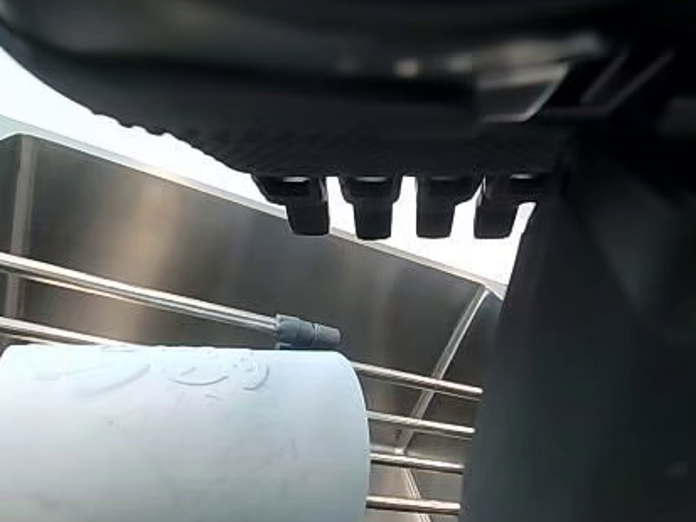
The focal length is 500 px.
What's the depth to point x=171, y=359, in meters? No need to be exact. 0.16 m
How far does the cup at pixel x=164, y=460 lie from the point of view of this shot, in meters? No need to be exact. 0.14 m
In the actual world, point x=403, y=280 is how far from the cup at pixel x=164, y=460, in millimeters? 309 mm
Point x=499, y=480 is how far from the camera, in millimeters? 64 mm
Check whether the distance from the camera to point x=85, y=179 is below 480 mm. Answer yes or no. yes
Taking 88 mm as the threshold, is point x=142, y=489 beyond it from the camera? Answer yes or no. yes
